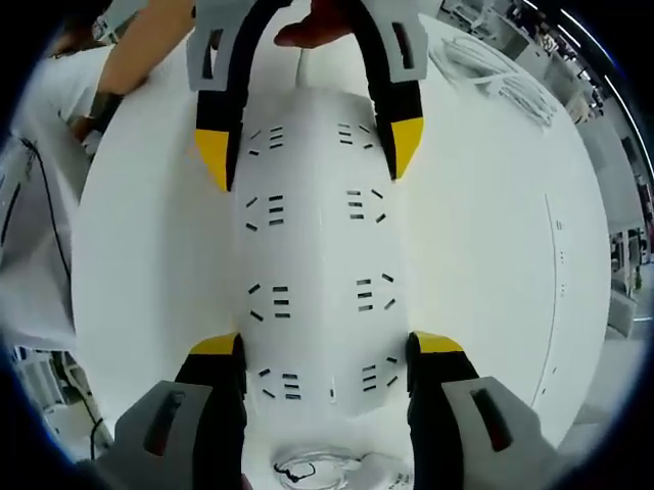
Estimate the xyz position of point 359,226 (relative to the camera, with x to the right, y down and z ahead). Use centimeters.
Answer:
(1.6, -0.9, 10.8)

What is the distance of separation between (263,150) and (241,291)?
0.078 meters

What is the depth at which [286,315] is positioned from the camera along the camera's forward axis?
0.317ft

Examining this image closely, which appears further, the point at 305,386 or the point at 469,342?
the point at 469,342

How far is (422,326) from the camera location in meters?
0.128

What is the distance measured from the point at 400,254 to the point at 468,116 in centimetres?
18.5

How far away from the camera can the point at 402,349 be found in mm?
102

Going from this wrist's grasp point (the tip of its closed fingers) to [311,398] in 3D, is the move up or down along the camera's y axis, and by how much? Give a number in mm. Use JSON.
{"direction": "down", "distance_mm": 23}

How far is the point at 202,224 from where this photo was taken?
0.426 feet

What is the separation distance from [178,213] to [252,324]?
0.100m

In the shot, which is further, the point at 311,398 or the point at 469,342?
the point at 469,342

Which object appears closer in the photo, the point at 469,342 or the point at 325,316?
the point at 325,316

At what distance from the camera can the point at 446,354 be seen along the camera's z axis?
71mm

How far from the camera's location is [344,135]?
116mm

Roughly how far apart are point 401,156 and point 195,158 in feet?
0.488

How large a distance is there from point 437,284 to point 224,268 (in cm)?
14.2

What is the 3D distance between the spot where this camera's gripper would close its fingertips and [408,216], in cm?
8.7

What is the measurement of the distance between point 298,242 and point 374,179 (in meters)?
0.056

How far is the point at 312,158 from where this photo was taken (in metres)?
0.110

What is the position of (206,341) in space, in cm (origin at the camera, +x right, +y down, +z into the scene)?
(-5.7, 4.6, 8.4)

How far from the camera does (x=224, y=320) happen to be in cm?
12.1

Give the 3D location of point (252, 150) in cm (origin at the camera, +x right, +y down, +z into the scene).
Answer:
(-4.3, -5.4, 11.2)

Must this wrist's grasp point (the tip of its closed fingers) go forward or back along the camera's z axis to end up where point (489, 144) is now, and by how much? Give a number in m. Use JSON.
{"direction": "forward", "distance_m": 0.030}

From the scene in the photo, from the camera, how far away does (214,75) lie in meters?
0.067

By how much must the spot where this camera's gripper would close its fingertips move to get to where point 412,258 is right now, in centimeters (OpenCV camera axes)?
(4.5, -4.6, 0.6)
